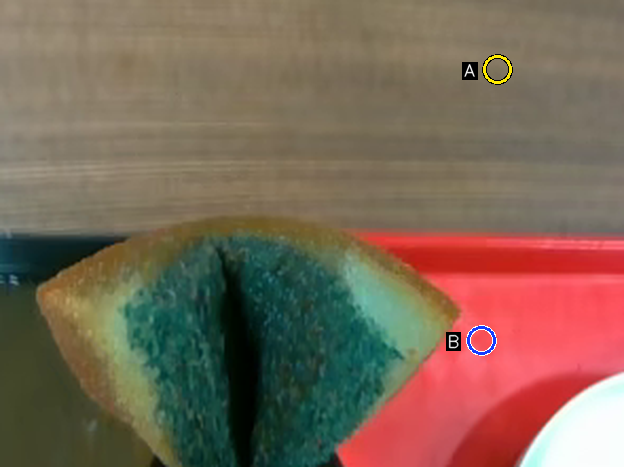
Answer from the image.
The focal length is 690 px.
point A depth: 14.5 in.
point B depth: 12.3 in.
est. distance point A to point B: 5.8 in.
